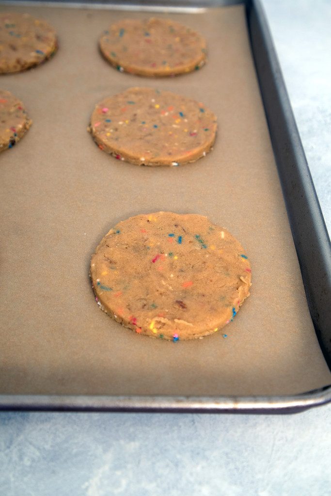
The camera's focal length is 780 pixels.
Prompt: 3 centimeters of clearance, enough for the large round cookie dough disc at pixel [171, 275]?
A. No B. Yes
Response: A. No

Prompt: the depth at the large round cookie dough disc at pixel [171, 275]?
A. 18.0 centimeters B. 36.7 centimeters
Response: B. 36.7 centimeters

